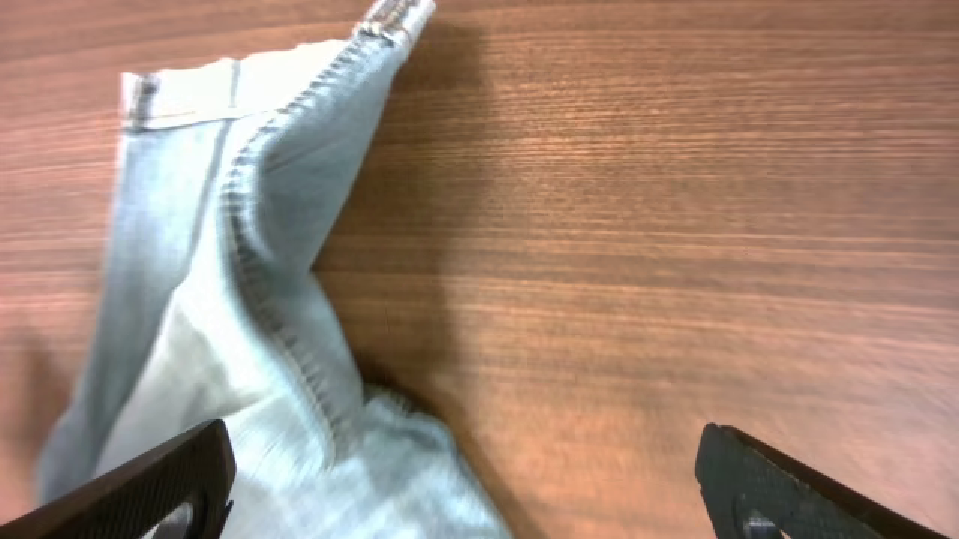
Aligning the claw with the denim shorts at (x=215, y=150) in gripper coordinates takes 141 millimetres left and 21 millimetres up.
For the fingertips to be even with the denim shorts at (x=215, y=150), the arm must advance 190 millimetres.
